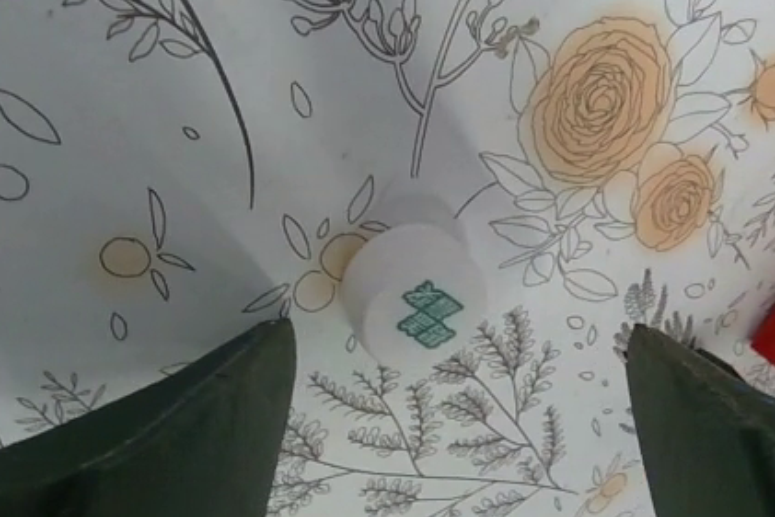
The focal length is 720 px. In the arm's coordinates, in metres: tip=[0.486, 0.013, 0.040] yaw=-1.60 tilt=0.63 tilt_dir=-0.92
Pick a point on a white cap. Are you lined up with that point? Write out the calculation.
White cap: pixel (413, 286)
Where the gripper would land if lowered straight down: (447, 329)
Offset right in the image ≈ -0.006 m
Offset up in the image ≈ 0.012 m
Image right, in the arm's axes = (cos(yaw), sin(yaw)) = (cos(-1.60), sin(-1.60)) = (-0.029, -1.000)
Image up, in the arm's axes = (-sin(yaw), cos(yaw)) = (1.000, -0.029)
Move = offset right · image right + offset up · image up = -0.006 · (-0.029, -1.000) + 0.012 · (1.000, -0.029) = (0.012, 0.006) m
Target = tip + move = (0.486, 0.013) + (0.012, 0.006) = (0.498, 0.019) m
Distance to move = √(0.012² + 0.006²) = 0.013 m
Lined up (within 0.02 m)? 0.013 < 0.02, so yes
